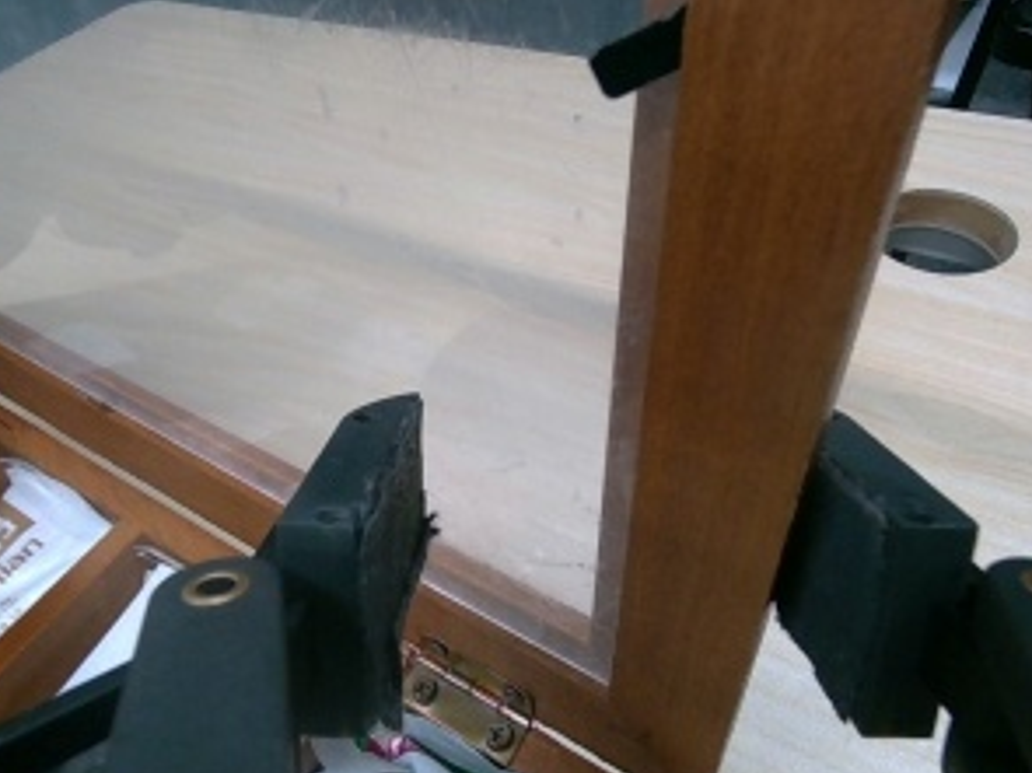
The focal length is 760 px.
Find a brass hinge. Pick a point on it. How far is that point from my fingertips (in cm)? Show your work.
Where the fingertips would meet: pixel (580, 446), depth ≈ 11.2 cm
Brass hinge: pixel (456, 690), depth ≈ 13.6 cm
Ahead = object depth − fingertip depth = 13.6 − 11.2 = 2.4 cm
Right of the fingertips ≈ -2.0 cm
Down from the fingertips ≈ 4.5 cm
Straight-line distance = √(ahead² + right² + down²) = √(2.4² + (-2.0)² + 4.5²) = 5.5 cm
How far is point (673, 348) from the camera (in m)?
0.069
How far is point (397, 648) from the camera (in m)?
0.082
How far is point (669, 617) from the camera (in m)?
0.087
